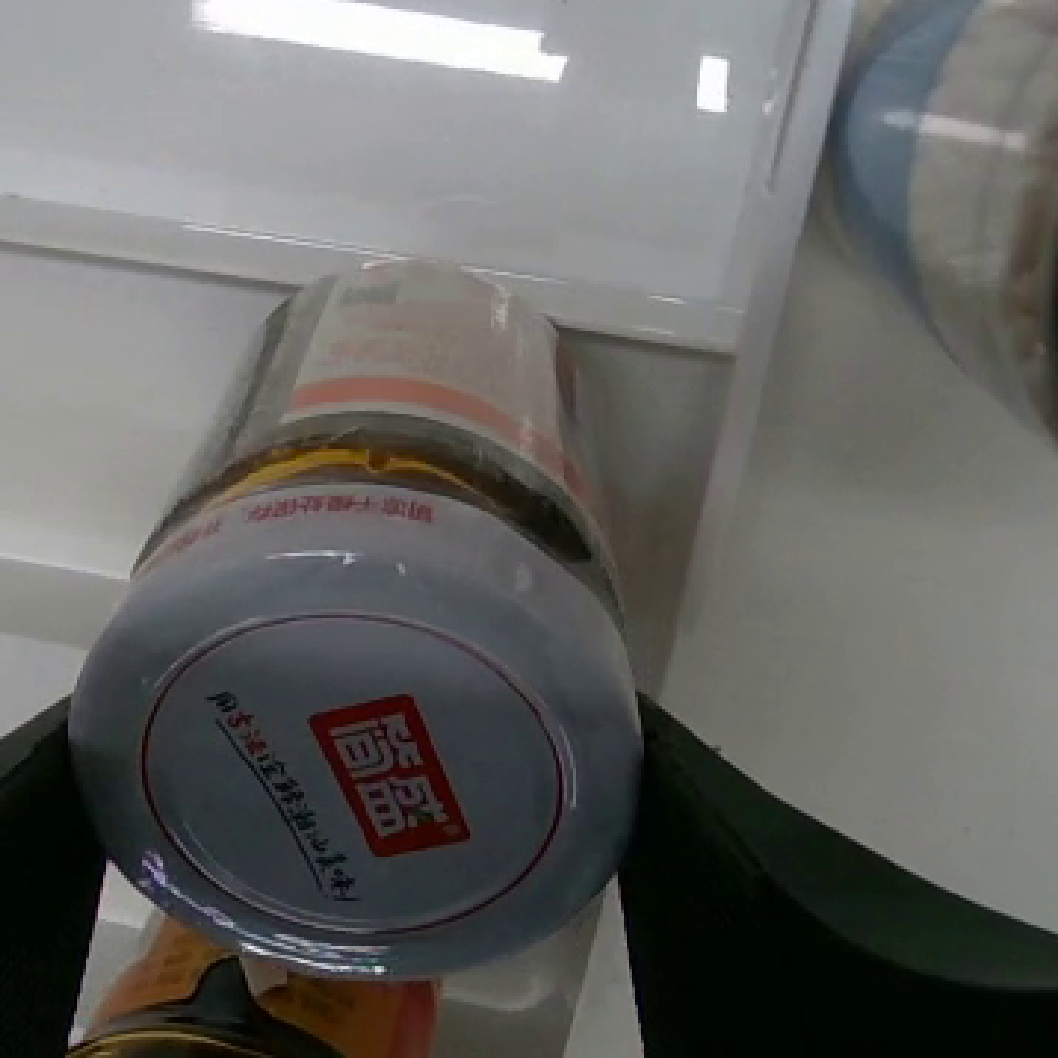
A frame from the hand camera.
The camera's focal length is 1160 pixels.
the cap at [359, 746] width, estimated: 6.0 cm
